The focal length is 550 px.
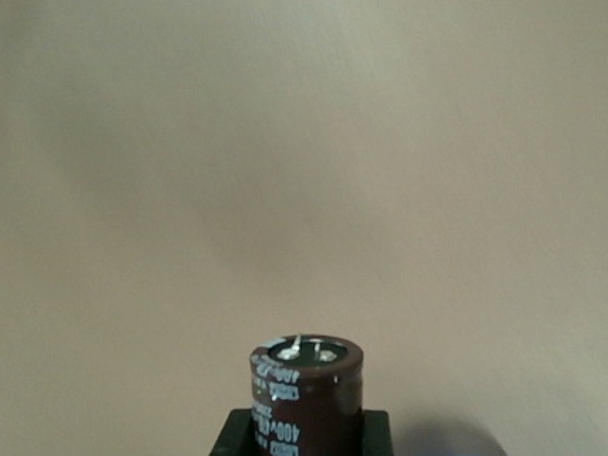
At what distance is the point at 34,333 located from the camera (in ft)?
1.063

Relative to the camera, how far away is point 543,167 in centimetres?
26.2

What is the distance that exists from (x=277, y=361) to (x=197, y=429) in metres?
0.191

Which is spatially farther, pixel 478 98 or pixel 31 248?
pixel 31 248

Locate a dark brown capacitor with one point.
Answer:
(305, 435)

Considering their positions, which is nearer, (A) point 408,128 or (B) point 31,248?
(A) point 408,128

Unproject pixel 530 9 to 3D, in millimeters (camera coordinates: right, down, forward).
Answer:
(110, -106, 264)

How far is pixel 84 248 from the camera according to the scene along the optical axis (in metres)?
0.317

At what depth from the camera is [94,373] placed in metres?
0.316

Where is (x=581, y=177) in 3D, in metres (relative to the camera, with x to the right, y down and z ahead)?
(0.134, -0.024, 0.258)

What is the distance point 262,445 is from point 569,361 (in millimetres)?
187

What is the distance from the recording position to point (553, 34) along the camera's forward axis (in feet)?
0.857

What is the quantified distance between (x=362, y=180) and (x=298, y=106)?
2.01 inches

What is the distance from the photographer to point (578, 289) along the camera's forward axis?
0.847 ft

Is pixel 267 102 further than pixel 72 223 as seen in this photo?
No

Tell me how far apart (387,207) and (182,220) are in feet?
0.366

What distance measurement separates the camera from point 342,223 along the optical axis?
0.932 feet

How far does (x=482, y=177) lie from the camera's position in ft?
0.881
